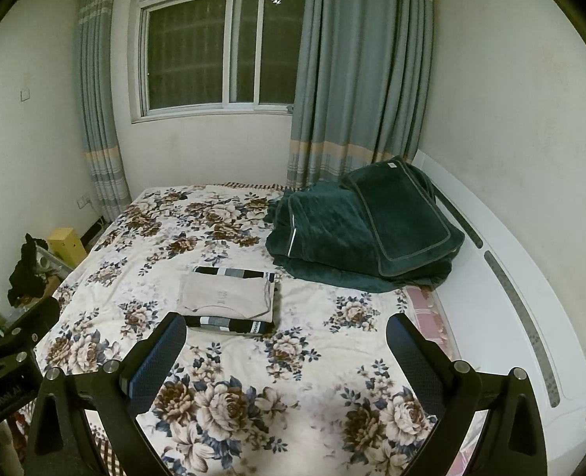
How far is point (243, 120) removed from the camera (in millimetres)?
1490

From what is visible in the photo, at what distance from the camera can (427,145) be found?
1255 mm

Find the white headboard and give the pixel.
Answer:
(503, 293)

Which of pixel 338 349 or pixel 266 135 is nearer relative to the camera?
pixel 338 349

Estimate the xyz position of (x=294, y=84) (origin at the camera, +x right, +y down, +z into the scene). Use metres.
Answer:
(0.024, -1.046, 1.420)

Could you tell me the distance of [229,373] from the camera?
635mm

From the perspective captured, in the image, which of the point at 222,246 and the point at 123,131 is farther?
the point at 123,131

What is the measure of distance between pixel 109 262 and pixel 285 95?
148.0 cm

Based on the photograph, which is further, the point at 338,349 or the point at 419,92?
the point at 419,92

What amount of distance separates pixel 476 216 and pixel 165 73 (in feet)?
7.209

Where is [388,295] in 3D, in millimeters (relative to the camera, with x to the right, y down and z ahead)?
(395, 232, 933)

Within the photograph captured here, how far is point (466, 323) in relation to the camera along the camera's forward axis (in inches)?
29.03

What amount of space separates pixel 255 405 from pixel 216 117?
165.4cm

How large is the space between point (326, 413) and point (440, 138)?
55.26 inches

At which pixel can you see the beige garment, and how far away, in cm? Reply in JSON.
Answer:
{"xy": [225, 295], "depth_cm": 71.5}

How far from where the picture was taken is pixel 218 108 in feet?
4.983

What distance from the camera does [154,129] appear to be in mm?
1517

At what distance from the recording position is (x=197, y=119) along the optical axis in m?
1.485

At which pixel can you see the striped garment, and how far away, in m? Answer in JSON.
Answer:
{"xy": [229, 325], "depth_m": 0.676}

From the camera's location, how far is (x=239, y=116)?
1.474m
